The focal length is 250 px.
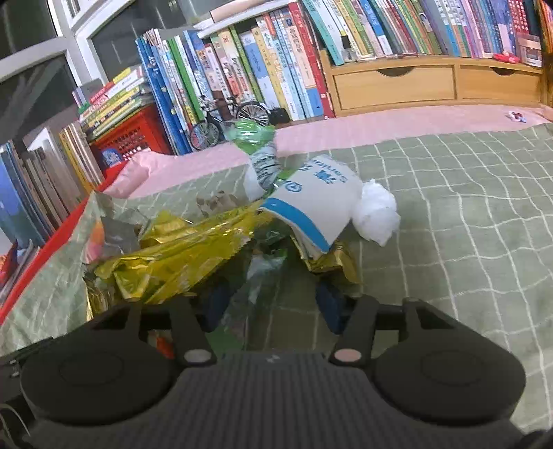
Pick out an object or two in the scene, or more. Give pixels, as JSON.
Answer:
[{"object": "clear green wrapper", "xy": [263, 276]}]

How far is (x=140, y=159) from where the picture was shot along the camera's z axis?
52.2 centimetres

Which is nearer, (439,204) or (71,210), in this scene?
(439,204)

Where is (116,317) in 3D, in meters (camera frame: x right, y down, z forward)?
(-0.053, 0.033, 0.072)

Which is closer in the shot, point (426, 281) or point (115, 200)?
point (426, 281)

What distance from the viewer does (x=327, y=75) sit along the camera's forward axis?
401 millimetres

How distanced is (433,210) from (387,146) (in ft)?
0.43

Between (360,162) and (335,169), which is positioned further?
(360,162)

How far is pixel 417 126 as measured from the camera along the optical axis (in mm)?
310

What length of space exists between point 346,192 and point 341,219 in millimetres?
30

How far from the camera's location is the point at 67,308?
228 millimetres

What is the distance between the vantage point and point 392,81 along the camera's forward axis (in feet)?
1.23

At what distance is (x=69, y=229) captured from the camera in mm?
367

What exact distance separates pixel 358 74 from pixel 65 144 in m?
0.65

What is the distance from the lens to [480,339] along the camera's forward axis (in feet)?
0.16

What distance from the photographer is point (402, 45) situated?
37.1 centimetres

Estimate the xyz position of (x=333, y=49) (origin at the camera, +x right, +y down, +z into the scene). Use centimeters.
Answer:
(11.3, -31.9, 39.5)

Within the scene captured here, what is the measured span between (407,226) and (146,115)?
528 millimetres
